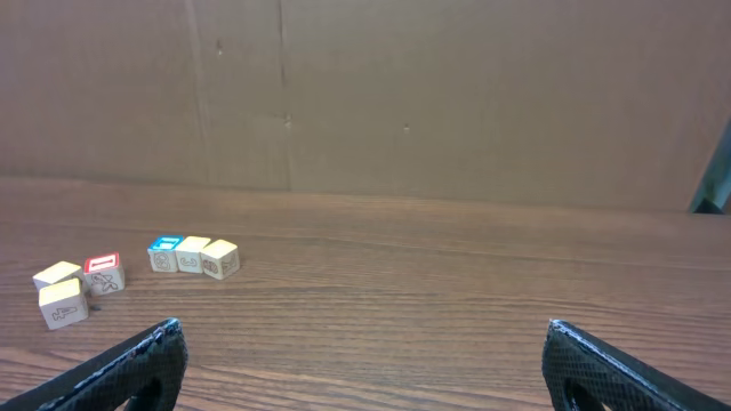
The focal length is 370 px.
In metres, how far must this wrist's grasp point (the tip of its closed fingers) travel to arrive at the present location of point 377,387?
0.23

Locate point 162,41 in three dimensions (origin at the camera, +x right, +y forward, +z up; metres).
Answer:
(-0.306, 0.564, 0.249)

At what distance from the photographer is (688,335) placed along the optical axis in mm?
351

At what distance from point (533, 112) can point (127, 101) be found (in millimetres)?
655

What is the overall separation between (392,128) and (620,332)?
394 mm

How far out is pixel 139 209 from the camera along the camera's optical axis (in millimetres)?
573

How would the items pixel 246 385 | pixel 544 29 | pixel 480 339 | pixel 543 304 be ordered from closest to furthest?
1. pixel 246 385
2. pixel 480 339
3. pixel 543 304
4. pixel 544 29

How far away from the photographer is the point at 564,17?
1.648ft

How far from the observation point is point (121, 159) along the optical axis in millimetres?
662

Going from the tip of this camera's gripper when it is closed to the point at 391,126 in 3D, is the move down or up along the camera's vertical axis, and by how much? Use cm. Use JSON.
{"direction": "up", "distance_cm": 15.8}

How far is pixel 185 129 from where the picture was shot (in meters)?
0.62

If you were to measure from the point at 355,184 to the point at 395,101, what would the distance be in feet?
0.51

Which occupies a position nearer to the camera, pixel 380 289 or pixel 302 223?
pixel 380 289

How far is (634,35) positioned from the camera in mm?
505

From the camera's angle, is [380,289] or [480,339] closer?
[480,339]

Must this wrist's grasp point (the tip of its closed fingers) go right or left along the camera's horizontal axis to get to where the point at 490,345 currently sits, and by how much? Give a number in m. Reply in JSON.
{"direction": "right", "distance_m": 0.117}

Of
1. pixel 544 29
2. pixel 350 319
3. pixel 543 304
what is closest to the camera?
pixel 350 319

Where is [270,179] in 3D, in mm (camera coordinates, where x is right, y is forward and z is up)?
(-161, 647, 42)

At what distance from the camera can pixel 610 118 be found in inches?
21.80

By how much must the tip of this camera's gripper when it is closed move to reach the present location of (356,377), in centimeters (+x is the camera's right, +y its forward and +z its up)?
(-0.4, 20.7, -10.7)

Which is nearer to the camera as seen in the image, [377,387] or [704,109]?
[377,387]

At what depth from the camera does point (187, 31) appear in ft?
1.82

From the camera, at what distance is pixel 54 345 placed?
0.32 metres

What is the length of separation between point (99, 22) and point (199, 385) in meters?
0.57

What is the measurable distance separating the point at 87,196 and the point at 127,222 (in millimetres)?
144

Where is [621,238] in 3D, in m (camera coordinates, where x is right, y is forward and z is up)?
(0.366, 0.518, -0.048)

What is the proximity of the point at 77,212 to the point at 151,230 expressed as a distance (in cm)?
14.7
